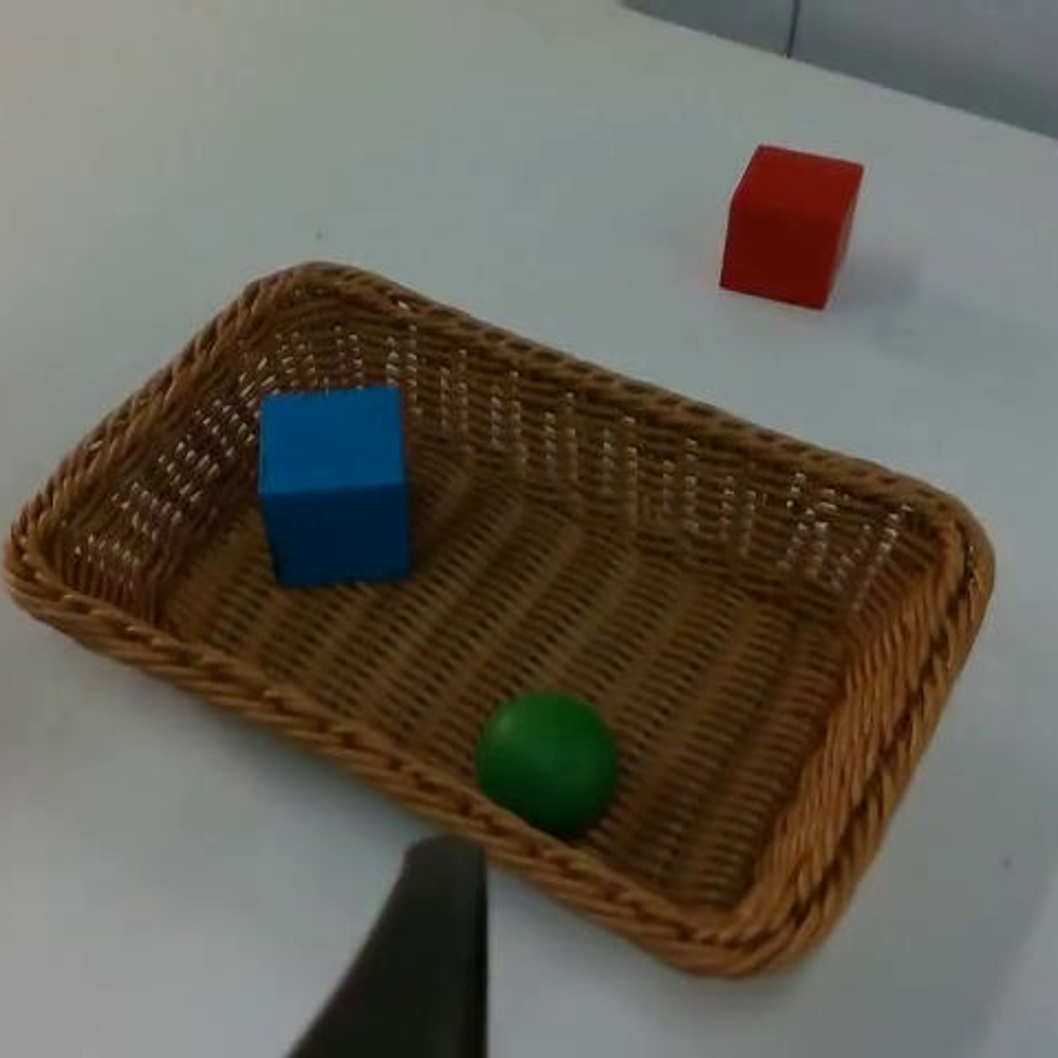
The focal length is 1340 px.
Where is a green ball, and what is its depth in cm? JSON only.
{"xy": [547, 757], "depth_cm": 40.9}
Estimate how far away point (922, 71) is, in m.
0.763
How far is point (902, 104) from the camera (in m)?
0.733
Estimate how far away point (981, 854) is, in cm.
43.2
